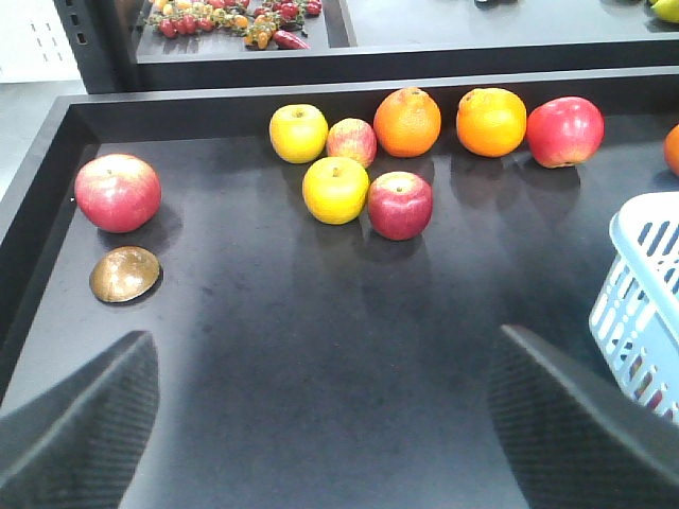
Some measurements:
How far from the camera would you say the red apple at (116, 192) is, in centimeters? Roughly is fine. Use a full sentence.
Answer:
Measured from the camera, the red apple at (116, 192) is 59 cm away.
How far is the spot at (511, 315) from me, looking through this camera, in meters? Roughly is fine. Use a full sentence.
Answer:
The camera is separated from the spot at (511, 315) by 0.55 m.
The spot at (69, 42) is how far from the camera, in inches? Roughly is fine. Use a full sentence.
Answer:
The z-distance from the camera to the spot at (69, 42) is 27 in.
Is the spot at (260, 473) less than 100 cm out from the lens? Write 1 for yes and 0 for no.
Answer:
1
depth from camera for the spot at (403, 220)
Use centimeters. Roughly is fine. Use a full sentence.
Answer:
The distance between the lens and the spot at (403, 220) is 59 cm.
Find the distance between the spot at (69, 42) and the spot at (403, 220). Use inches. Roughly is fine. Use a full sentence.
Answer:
distance from the spot at (69, 42) to the spot at (403, 220) is roughly 19 in
